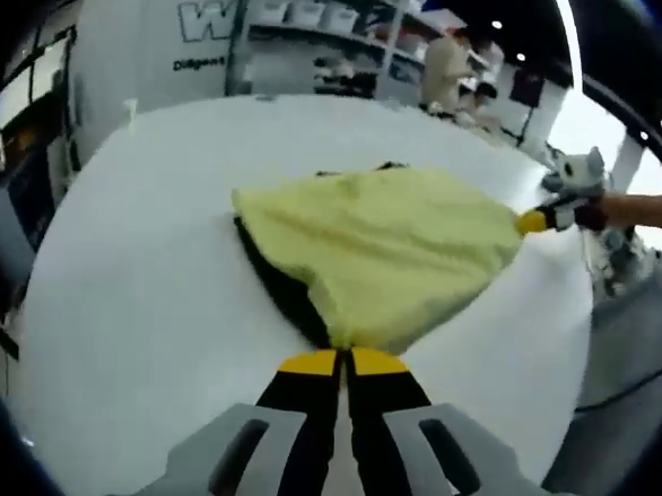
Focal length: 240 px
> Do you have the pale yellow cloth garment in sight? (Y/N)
Y
